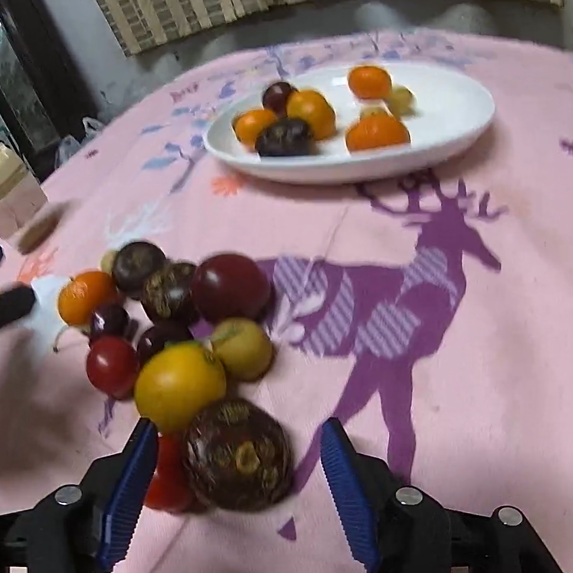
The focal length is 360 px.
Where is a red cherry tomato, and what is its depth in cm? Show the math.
Pixel: (112, 361)
Opposite edges: (104, 393), (120, 337)
Span in pixels = sqrt((120 - 104)^2 + (393 - 337)^2) = 58 px
Physical span ≈ 3.0 cm
Depth = focal length * physical span / span in pixels = 360 * 3.0 / 58 = 18.6 cm
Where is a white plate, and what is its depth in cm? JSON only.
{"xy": [455, 109], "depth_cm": 22.8}
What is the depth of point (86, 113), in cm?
135.1
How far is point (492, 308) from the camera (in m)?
0.135
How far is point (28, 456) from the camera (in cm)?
18.4
